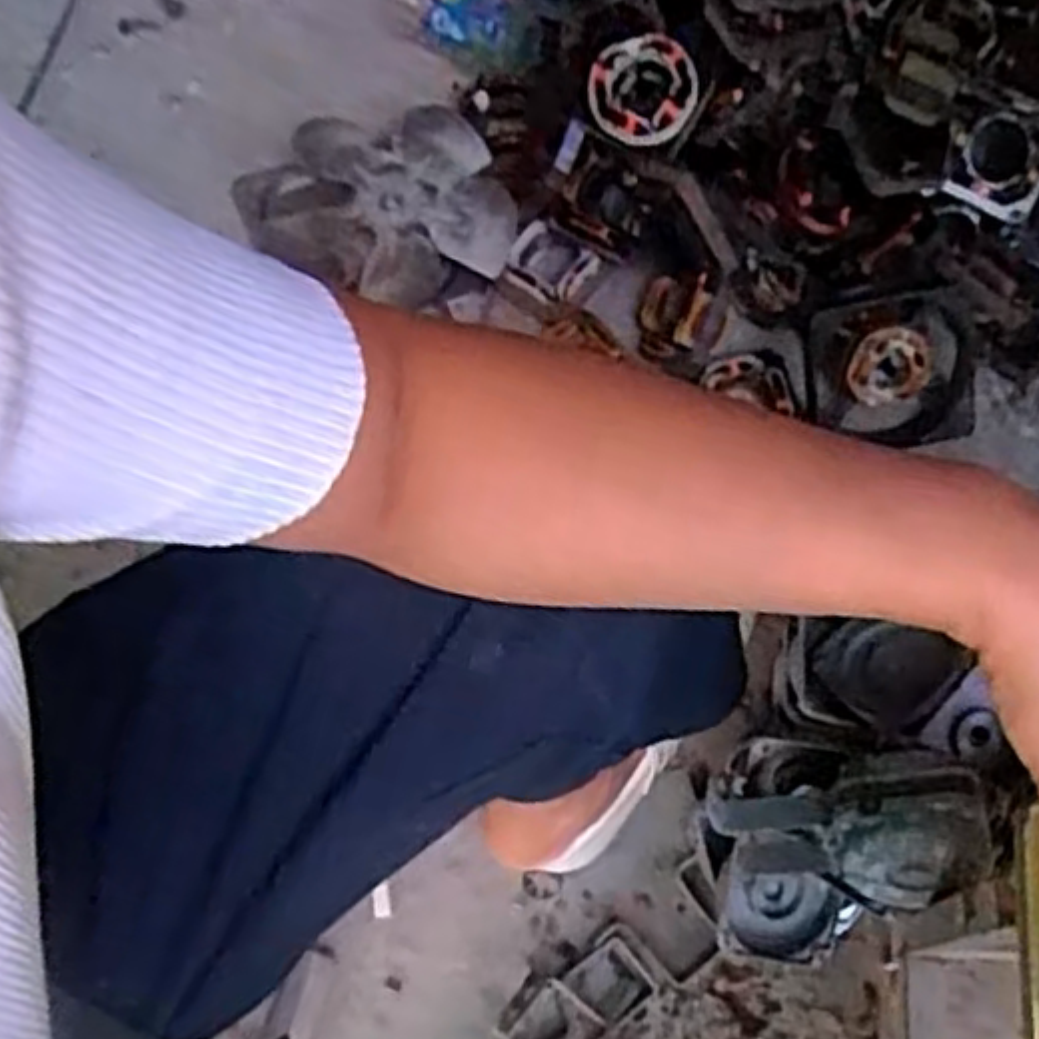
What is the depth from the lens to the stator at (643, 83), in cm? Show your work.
Edges: (643, 30), (643, 153)
Real size across the line of sight ≈ 9.1 cm
Apparent size = 153 - 30 = 123 px
Focal length ≈ 1210 px
Distance = focal length * real size / apparent size = 1210 * 9.1 / 123 = 89.5 cm
